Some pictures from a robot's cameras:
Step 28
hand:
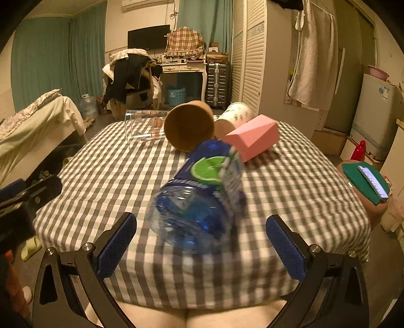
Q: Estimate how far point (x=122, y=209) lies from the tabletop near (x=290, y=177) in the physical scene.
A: 9.8 inches
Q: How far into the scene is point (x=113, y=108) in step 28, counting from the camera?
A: 65.1 inches
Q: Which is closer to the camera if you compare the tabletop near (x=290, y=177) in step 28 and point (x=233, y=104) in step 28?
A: The tabletop near (x=290, y=177) in step 28
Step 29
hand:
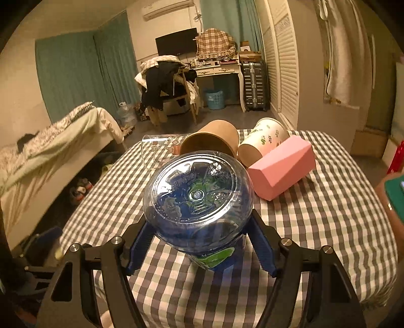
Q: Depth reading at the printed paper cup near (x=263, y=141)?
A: 8.9 inches
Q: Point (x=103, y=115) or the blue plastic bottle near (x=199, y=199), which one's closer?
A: The blue plastic bottle near (x=199, y=199)
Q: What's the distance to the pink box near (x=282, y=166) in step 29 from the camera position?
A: 6.9 inches
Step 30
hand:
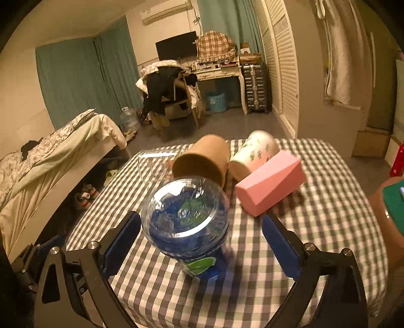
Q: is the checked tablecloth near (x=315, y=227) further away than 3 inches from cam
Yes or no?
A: Yes
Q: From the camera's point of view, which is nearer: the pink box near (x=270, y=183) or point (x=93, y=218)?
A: The pink box near (x=270, y=183)
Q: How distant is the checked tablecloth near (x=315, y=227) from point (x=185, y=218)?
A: 7.2 inches
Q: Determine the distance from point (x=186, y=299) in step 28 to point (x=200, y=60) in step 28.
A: 90.3 inches
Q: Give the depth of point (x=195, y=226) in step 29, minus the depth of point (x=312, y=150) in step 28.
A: -8.5 inches
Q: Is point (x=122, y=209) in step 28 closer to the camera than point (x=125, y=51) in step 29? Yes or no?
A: Yes
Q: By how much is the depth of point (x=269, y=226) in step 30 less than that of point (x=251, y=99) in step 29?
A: 72.4 inches
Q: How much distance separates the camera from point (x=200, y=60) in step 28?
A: 69.0 inches
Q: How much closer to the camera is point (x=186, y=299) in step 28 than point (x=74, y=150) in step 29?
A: 31.9 inches
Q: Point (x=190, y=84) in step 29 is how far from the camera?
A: 63.7 inches
